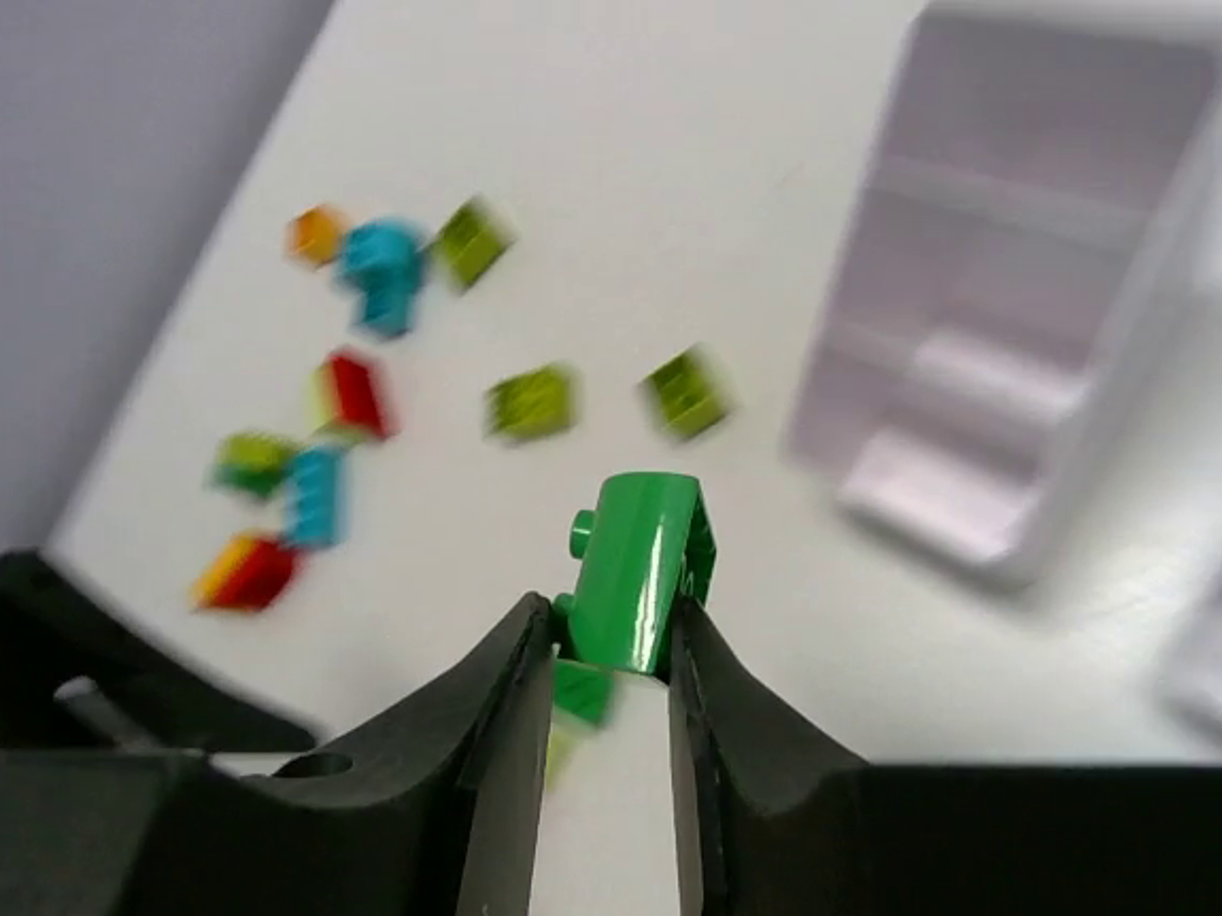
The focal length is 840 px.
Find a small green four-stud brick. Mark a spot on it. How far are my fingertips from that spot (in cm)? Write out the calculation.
Where the fingertips would meet: at (613, 615), depth ≈ 14.9 cm
Small green four-stud brick: at (528, 404), depth ≈ 46.5 cm
Forward = object depth - fingertip depth = 46.5 - 14.9 = 31.6 cm
Right of the fingertips ≈ -6.1 cm
Down from the fingertips ≈ -8.2 cm
Distance = √(forward² + right² + down²) = √(31.6² + (-6.1)² + (-8.2)²) = 33.2 cm
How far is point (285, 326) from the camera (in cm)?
64.3
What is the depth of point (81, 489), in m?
0.774
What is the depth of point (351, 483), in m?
0.562
